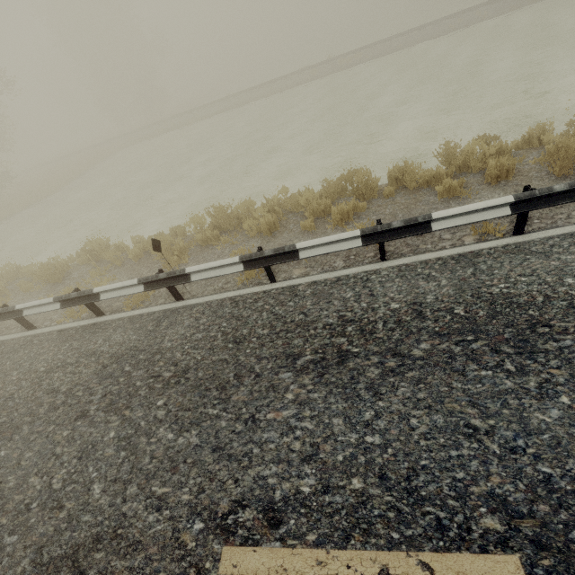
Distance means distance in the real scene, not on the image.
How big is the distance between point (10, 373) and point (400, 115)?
51.9ft

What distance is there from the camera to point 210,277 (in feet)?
16.4

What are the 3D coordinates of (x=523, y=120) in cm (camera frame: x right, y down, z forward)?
(722, -510, 880)

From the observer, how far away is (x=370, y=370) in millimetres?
3316

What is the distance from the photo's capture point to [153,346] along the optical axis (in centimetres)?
483

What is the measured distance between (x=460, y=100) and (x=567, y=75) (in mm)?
3389

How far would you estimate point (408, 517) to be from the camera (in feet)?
7.47

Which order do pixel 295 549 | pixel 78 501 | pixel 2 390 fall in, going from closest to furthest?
pixel 295 549 → pixel 78 501 → pixel 2 390

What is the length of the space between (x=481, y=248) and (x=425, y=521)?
12.2 feet

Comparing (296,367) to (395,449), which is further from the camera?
(296,367)

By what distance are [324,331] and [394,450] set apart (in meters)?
1.66

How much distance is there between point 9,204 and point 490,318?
99.3 ft

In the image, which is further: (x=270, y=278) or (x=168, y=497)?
(x=270, y=278)

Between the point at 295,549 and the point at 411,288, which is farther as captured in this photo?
the point at 411,288

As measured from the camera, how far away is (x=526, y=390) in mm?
2697

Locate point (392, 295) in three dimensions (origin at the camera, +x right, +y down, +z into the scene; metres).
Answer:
(1.50, 0.11, 4.13)

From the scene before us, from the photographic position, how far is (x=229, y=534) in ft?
8.32

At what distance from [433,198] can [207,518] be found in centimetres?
652

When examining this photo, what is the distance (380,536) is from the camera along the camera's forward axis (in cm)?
224

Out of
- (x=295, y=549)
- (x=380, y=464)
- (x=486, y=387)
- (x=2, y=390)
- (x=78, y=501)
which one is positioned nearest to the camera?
(x=295, y=549)

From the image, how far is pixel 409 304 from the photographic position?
3.91m

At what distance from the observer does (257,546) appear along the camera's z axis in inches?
95.0

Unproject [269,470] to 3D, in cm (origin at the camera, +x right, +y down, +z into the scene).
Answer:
(-18, 180, 283)
